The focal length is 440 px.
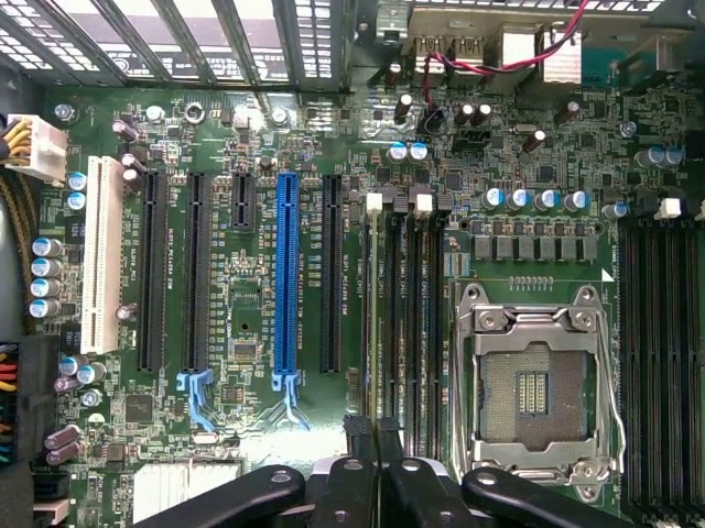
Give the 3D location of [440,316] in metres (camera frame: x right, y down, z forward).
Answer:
(0.041, 0.022, 0.203)

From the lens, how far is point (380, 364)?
7.93 inches

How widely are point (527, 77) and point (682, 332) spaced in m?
0.143

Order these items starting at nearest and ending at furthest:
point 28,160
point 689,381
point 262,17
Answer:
point 262,17 < point 28,160 < point 689,381

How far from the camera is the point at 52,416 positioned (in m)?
0.190

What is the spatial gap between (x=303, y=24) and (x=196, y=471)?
0.190 m

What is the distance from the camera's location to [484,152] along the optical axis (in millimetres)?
210

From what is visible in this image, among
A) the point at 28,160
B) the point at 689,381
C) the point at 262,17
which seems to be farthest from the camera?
the point at 689,381

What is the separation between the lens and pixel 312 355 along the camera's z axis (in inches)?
7.95

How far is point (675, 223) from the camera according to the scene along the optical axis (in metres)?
0.203

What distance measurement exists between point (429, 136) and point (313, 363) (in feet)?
0.398

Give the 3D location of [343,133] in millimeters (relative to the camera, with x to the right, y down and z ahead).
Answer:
(-4, -65, 208)

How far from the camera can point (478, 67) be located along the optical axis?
0.191 metres

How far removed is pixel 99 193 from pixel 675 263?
27.1cm

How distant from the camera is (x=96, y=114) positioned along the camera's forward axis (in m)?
0.203

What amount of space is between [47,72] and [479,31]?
0.192 meters

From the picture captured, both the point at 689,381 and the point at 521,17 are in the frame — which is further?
the point at 689,381

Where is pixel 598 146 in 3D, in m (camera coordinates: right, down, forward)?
(0.122, -0.061, 0.212)

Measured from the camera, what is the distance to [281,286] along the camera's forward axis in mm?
196

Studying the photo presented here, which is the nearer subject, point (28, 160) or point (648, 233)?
point (28, 160)

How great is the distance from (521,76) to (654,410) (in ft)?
0.558

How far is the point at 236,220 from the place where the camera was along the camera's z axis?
0.658 feet

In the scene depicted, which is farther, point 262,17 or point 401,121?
point 401,121
